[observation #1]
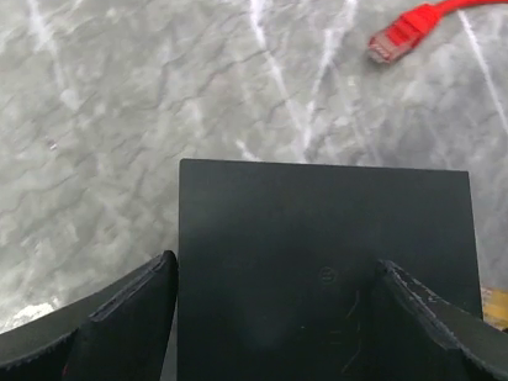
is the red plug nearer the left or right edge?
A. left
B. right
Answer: B. right
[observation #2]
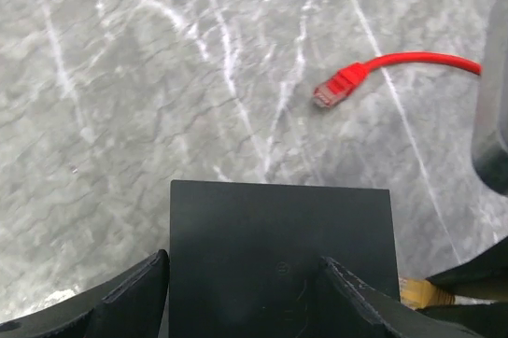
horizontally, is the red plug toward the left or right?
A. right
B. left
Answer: A. right
